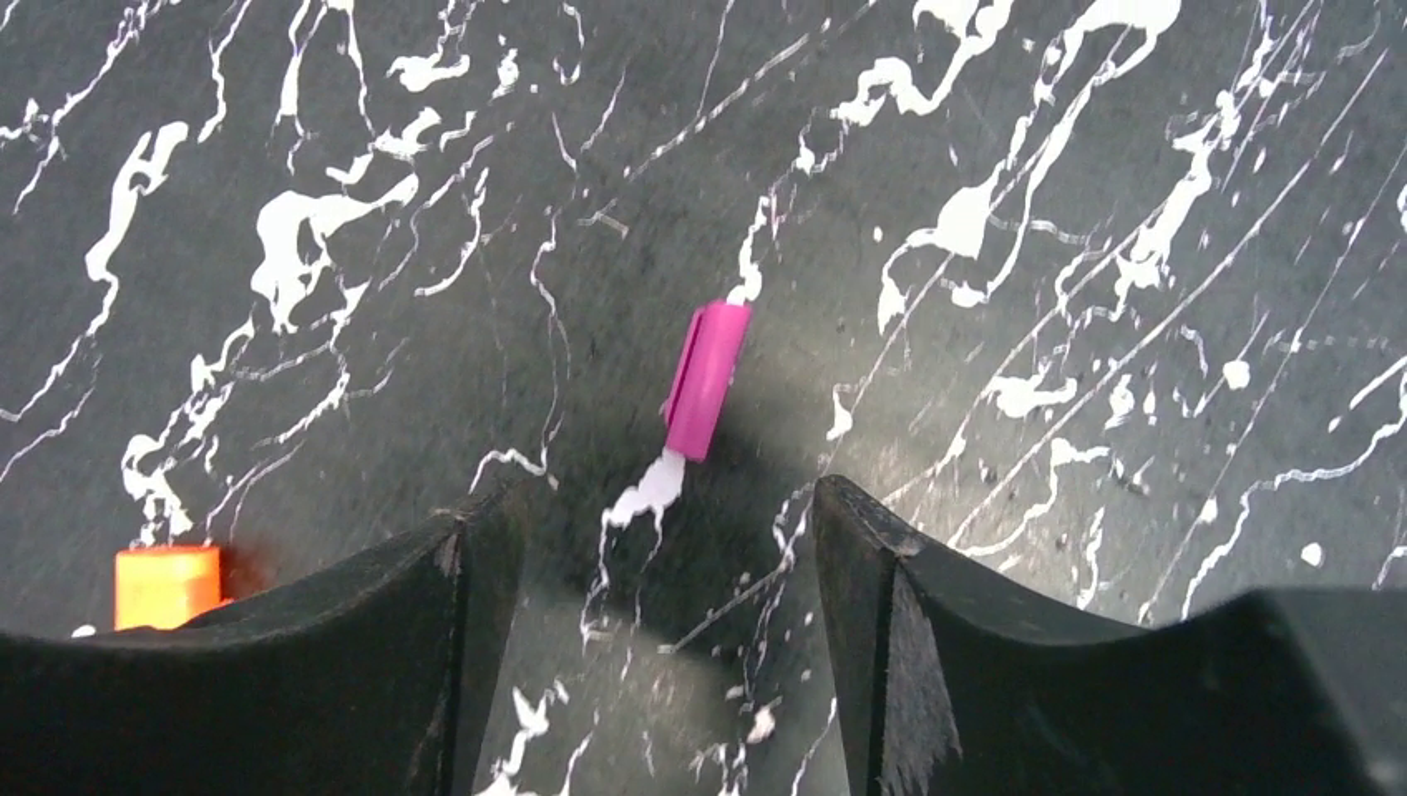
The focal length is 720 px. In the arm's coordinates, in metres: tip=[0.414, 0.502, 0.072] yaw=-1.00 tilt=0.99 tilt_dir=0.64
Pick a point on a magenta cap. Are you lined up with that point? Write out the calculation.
Magenta cap: at (715, 335)
Going straight down, the gripper lands at: (691, 490)
Gap right in the picture ~ 0.008 m
Gap up in the picture ~ 0.040 m
Picture right, in the arm's axes = (cos(yaw), sin(yaw)) = (cos(-1.00), sin(-1.00)) = (0.540, -0.841)
Picture up, in the arm's axes = (-sin(yaw), cos(yaw)) = (0.841, 0.540)
Move = gap right * picture right + gap up * picture up = 0.008 * (0.540, -0.841) + 0.040 * (0.841, 0.540) = (0.038, 0.015) m
New position = tip + move = (0.414, 0.502) + (0.038, 0.015) = (0.452, 0.517) m
Distance to move = sqrt(0.038**2 + 0.015**2) = 0.041 m
Lined up (within 0.02 m)? 0.041 >= 0.02, so no
